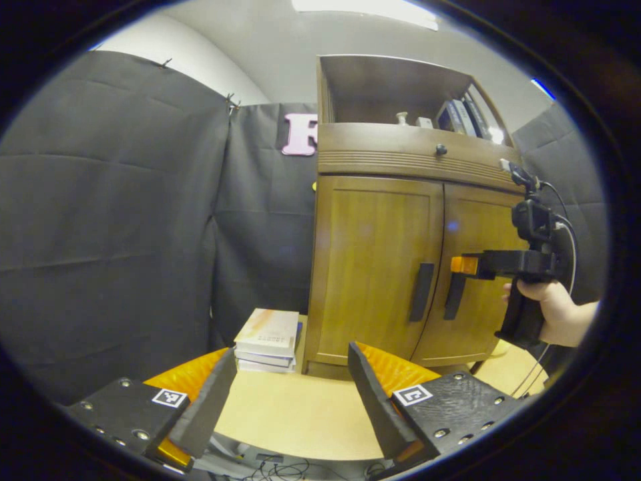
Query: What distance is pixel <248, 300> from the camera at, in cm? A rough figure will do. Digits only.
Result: 118
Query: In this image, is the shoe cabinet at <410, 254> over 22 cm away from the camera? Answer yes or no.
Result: yes
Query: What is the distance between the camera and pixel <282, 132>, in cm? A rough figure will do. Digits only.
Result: 119
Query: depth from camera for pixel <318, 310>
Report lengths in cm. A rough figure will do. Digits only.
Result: 55
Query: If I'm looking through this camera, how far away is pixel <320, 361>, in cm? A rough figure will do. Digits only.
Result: 56
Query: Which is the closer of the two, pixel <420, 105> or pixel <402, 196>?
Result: pixel <402, 196>
